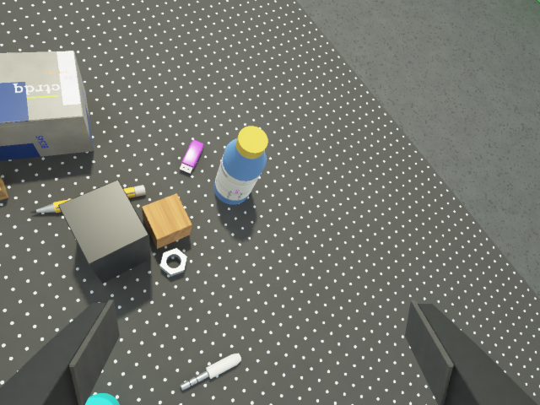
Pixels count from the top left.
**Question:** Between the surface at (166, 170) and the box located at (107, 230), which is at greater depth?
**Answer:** surface at (166, 170)

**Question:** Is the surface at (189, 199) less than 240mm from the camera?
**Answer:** no

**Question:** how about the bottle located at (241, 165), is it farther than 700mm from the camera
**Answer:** no

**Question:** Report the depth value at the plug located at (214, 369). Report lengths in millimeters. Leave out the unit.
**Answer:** 410

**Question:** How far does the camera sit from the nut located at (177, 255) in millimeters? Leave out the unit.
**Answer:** 442

